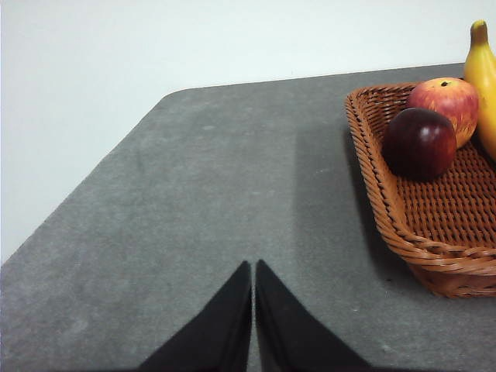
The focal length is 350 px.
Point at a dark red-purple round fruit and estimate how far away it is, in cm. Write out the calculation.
Position in the image: (419, 145)
Edge pixels: (411, 178), (428, 110)
Apparent size = √((428 − 411)² + (178 − 110)²) = 70 px
Actual size ≈ 6.4 cm
Depth = focal length × actual size / apparent size = 350 × 6.4 / 70 = 32.0 cm
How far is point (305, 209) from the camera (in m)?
0.345
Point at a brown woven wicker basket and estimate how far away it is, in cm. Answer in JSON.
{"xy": [438, 222], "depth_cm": 29.0}
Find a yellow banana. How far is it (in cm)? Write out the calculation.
Position in the image: (479, 70)
Edge pixels: (480, 20), (480, 138)
Apparent size = 138 − 20 = 118 px
Actual size ≈ 12.1 cm
Depth = focal length × actual size / apparent size = 350 × 12.1 / 118 = 35.9 cm
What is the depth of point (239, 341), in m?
0.093
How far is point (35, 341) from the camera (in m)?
0.255
